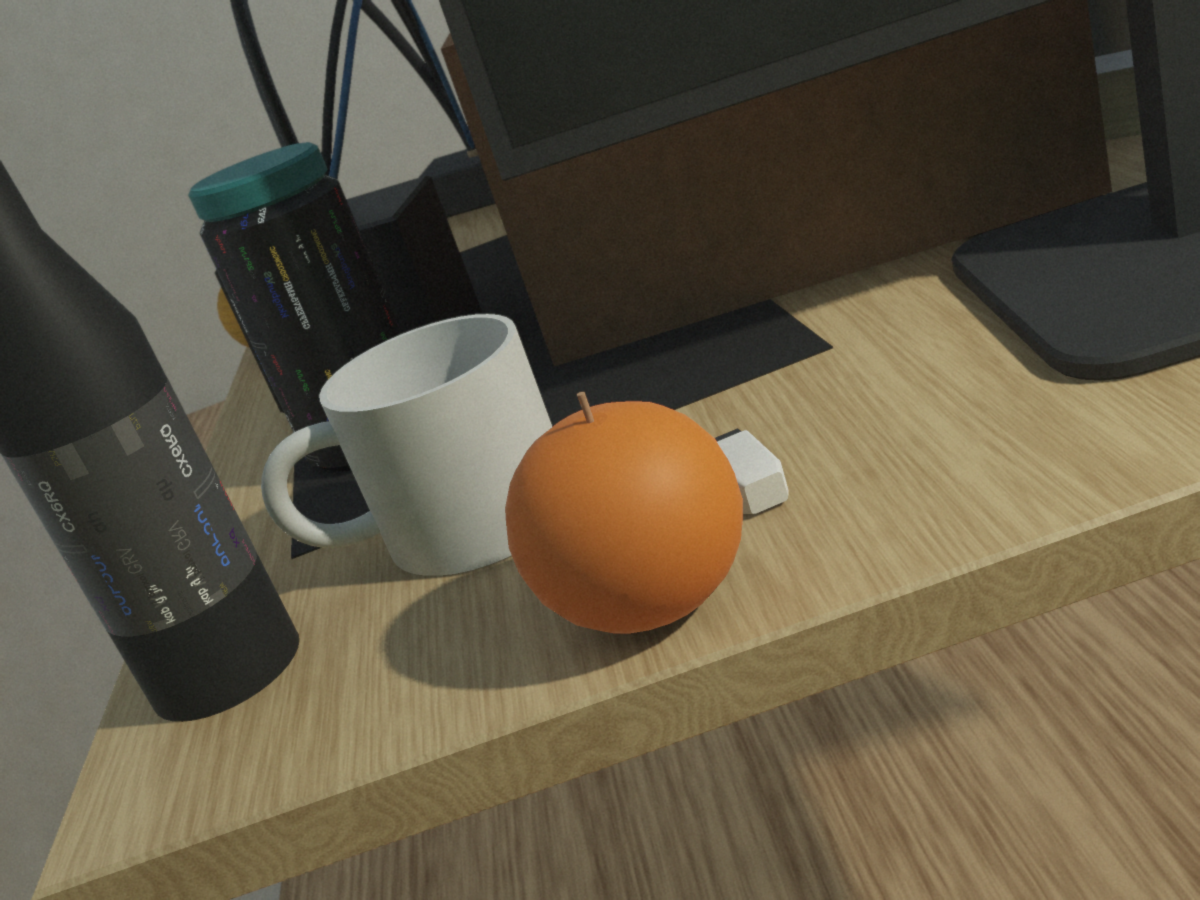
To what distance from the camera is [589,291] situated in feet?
2.066

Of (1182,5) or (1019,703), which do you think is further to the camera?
(1019,703)

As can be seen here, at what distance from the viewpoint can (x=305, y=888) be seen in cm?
136.2

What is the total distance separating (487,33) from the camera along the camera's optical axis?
0.466 m

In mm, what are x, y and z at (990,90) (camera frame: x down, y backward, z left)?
(-176, -595, -191)

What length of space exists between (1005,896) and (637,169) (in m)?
0.786

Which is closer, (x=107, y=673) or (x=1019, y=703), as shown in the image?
(x=107, y=673)

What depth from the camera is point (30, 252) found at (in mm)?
390

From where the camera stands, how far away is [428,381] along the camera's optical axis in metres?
0.528

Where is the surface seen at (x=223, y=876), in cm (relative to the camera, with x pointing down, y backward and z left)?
(13.8, -39.2, 12.1)

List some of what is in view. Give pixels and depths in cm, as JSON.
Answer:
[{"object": "mug", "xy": [423, 444], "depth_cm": 45.5}]

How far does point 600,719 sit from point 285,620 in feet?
0.477

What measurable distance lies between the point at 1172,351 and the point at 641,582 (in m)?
0.227

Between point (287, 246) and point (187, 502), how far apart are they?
0.169 meters

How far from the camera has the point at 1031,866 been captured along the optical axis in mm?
1090

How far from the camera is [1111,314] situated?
0.482 meters

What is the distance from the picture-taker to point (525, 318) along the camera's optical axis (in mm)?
732

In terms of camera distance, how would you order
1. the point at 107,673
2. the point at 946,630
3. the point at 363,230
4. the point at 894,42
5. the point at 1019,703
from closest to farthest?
1. the point at 946,630
2. the point at 894,42
3. the point at 363,230
4. the point at 107,673
5. the point at 1019,703
